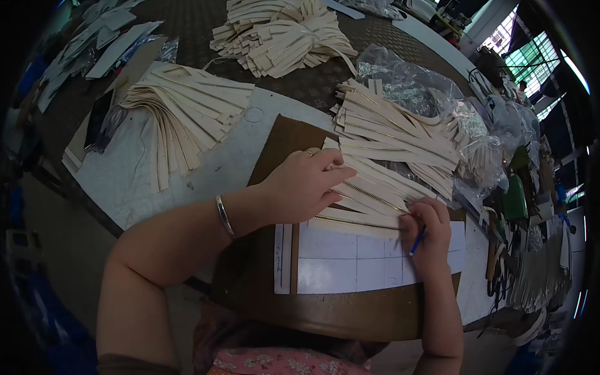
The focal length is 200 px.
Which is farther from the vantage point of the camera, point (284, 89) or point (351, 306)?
point (284, 89)

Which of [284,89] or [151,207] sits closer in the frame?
[151,207]

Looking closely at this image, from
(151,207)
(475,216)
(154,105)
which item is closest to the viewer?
(151,207)

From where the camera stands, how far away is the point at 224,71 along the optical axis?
0.343 m

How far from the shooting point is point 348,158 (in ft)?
1.027

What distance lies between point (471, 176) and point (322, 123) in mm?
439

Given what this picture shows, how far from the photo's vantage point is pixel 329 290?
24.7 cm

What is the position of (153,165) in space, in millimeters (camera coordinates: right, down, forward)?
(-237, -36, 255)

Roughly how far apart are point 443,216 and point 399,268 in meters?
0.111

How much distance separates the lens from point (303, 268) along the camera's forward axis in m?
0.251

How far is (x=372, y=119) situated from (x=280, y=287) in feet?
1.051

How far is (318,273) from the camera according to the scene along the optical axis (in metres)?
0.251

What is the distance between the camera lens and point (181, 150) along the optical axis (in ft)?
0.889

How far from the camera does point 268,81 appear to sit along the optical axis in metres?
0.358

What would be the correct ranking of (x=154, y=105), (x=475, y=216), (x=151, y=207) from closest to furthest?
(x=151, y=207) < (x=154, y=105) < (x=475, y=216)

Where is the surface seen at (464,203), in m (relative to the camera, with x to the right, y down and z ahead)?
(0.388, 0.035, 0.348)

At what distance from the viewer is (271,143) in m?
0.309

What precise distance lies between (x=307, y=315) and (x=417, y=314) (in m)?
0.209

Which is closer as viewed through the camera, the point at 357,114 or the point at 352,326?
the point at 352,326

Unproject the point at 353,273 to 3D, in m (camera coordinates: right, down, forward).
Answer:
(0.077, 0.124, 0.260)

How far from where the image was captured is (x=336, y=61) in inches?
16.65

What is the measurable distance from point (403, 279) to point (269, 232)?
9.08 inches

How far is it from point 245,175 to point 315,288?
191mm
